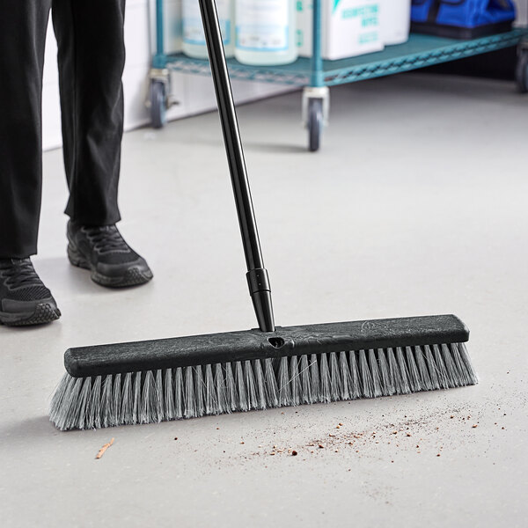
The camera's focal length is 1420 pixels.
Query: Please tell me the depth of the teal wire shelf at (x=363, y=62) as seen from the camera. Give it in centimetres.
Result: About 390.0 cm.
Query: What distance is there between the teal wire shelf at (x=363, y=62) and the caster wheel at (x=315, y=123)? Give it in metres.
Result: About 0.303 m.
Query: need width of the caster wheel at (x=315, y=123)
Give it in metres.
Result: About 0.037 m.
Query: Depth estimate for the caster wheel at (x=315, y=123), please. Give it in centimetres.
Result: About 370.6 cm.
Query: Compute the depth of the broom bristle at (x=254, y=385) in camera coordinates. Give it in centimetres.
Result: About 224.3 cm.
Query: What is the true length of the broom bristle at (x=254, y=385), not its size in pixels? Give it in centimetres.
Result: About 66.4 cm.
